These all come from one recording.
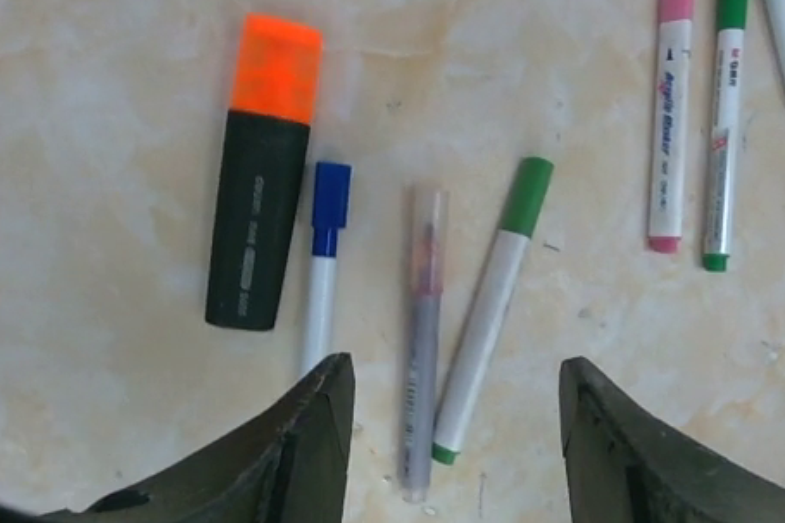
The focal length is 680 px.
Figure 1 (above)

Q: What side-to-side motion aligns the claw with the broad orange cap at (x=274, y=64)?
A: 6.2 cm to the left.
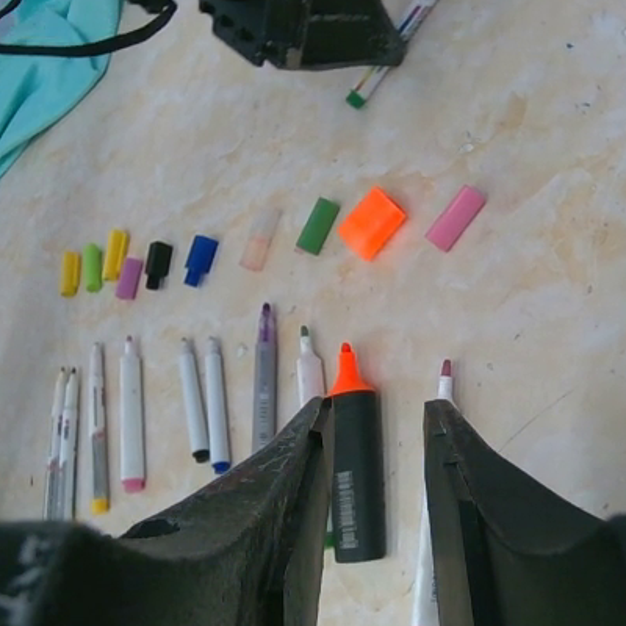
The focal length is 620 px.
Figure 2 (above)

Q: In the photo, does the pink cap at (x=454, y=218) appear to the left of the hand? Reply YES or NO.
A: NO.
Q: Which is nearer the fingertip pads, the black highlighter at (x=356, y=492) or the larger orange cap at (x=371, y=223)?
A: The black highlighter.
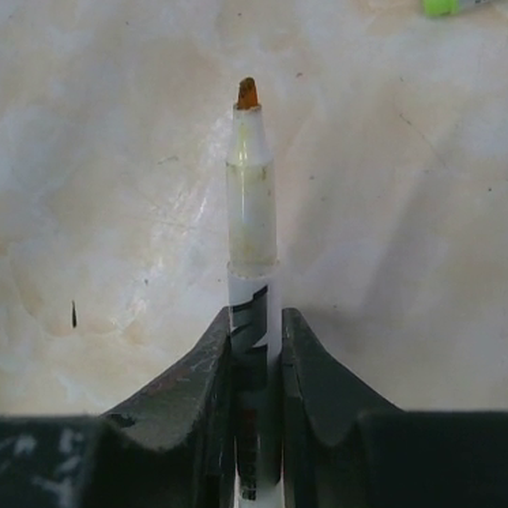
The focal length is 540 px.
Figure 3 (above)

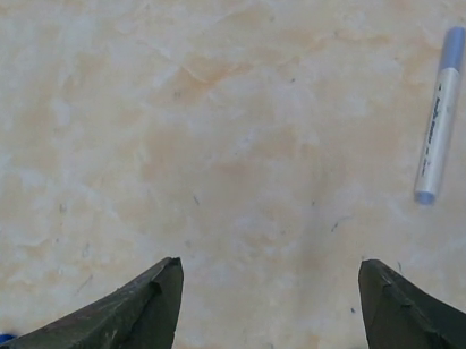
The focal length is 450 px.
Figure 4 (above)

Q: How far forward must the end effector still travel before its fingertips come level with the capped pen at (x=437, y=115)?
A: Roughly 15.9 cm.
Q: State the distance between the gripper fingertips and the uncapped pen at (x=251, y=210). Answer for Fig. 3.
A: Roughly 5.5 cm.
